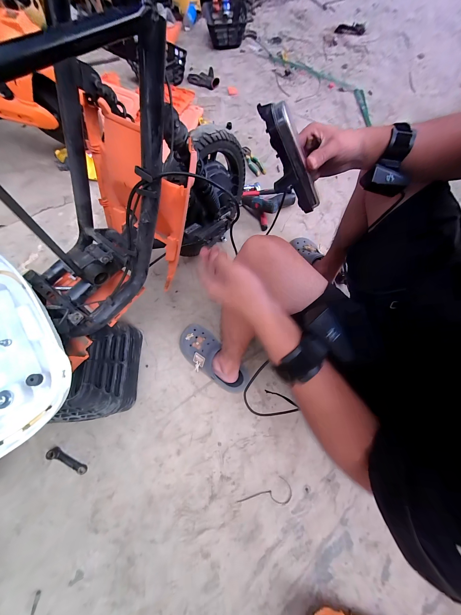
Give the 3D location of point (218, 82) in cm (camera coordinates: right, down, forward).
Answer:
(-7.7, -143.3, 125.6)

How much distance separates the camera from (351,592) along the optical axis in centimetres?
48.5

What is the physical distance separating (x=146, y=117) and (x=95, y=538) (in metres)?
0.961

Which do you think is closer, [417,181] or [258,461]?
[417,181]

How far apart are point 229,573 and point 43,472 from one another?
580 millimetres

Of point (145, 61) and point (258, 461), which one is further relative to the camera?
point (258, 461)

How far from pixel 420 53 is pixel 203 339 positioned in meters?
2.323

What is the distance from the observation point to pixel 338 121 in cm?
110.8

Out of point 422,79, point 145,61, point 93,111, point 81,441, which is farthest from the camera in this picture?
point 422,79

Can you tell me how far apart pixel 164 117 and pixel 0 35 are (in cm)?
98.9

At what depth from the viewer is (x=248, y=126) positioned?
3.569ft

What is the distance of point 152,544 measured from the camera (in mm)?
525

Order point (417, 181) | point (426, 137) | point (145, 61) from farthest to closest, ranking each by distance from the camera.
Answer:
1. point (417, 181)
2. point (426, 137)
3. point (145, 61)

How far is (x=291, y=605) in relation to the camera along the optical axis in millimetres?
483

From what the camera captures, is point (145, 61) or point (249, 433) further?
point (249, 433)

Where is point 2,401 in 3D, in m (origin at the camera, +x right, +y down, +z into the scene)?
(-0.369, 0.151, 0.318)

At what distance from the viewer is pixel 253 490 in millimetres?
562

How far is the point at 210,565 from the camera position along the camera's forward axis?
1.672 ft

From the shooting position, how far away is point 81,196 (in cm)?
43.7

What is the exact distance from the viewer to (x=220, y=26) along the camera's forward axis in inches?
57.88

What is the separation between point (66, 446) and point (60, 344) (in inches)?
18.31

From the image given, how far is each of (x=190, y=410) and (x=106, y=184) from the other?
2.196 feet

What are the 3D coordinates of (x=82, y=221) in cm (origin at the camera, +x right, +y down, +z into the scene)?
(-35.4, -20.6, 47.0)
